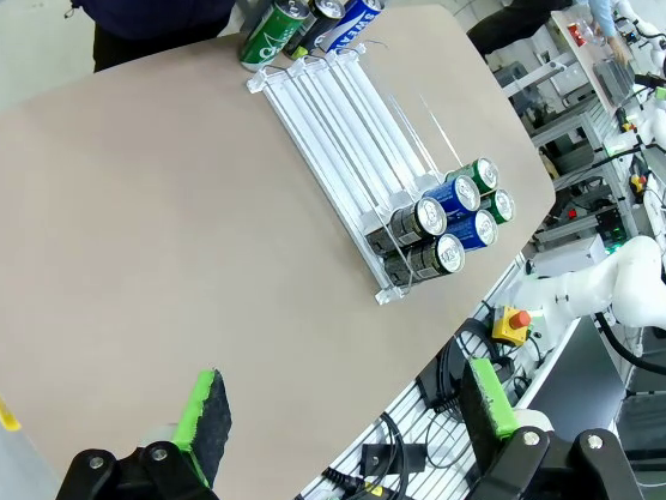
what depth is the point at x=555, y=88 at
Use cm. Its depth is about 379.3 centimetres.
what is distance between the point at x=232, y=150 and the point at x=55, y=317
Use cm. They're about 30.8 centimetres apart.
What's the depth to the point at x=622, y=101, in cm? Its depth is about 203.1 centimetres.
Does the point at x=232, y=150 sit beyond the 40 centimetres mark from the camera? Yes
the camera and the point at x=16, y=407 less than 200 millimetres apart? No
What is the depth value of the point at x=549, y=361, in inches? Estimated at 40.6 inches.
